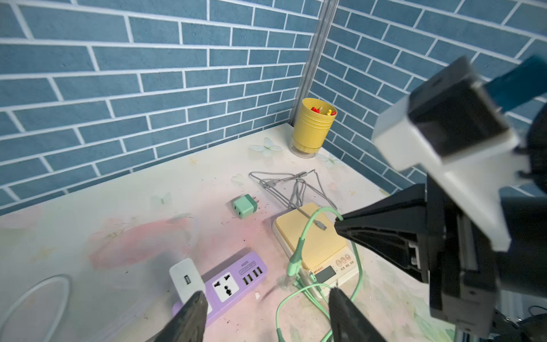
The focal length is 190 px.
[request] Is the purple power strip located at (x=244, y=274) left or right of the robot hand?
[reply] left
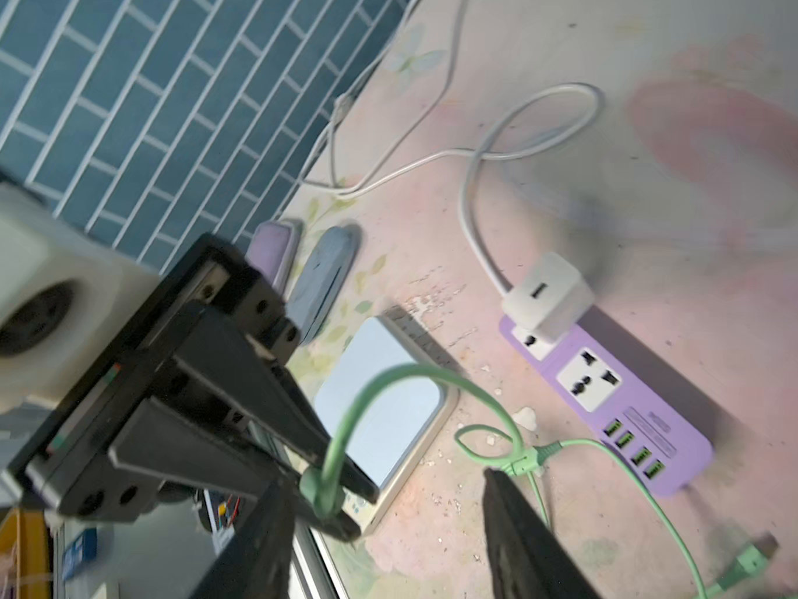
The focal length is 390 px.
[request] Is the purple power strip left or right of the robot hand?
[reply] right
